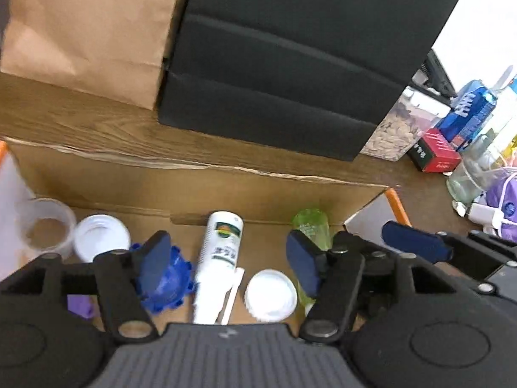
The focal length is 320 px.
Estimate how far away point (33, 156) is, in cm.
19.0
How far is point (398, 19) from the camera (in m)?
0.256
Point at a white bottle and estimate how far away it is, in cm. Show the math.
Pixel: (221, 258)
Endpoints: (197, 264), (236, 272)
Apparent size = √((236 − 197)² + (272 − 264)²) = 40 px
Real size ≈ 2.9 cm
Depth = focal length × real size ÷ apparent size = 320 × 2.9 ÷ 40 = 23.2 cm
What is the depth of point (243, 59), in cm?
29.0
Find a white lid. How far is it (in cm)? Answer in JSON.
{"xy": [270, 294], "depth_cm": 22.6}
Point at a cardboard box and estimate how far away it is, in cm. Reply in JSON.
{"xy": [189, 181], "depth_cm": 23.0}
